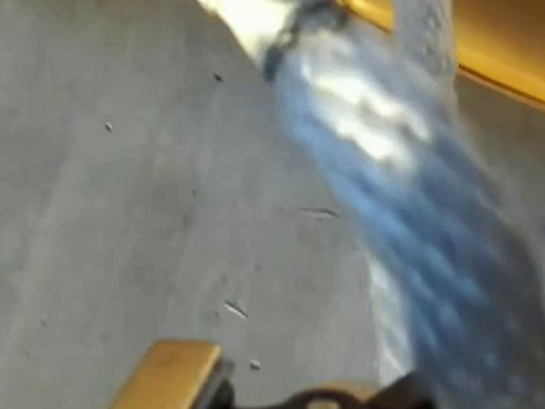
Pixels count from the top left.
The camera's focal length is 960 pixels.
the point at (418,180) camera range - 13cm
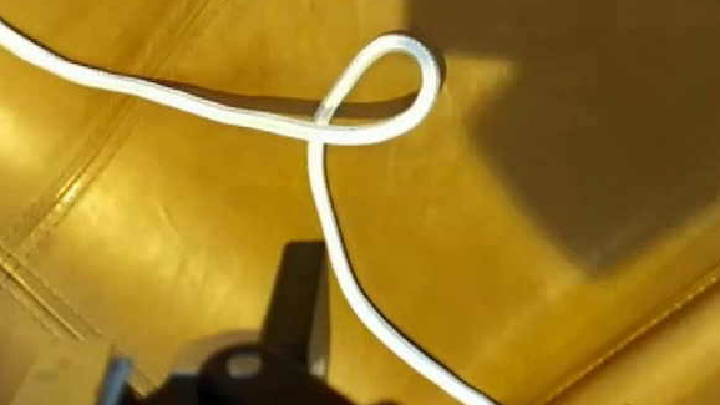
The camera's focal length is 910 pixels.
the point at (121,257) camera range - 40cm
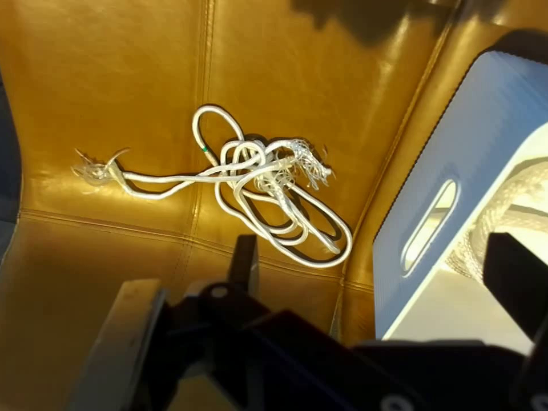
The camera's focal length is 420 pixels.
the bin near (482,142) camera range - 31cm
